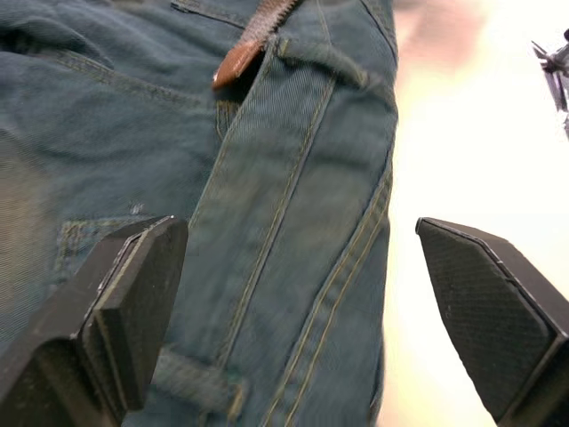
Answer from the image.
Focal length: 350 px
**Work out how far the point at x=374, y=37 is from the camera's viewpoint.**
About 9.4 inches.

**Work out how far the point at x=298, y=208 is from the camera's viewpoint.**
About 7.8 inches.

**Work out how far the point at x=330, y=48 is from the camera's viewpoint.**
About 8.4 inches.

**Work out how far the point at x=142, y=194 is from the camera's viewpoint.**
About 7.8 inches.

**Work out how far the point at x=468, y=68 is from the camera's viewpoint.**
About 12.2 inches.

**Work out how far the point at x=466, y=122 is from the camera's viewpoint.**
About 11.2 inches.

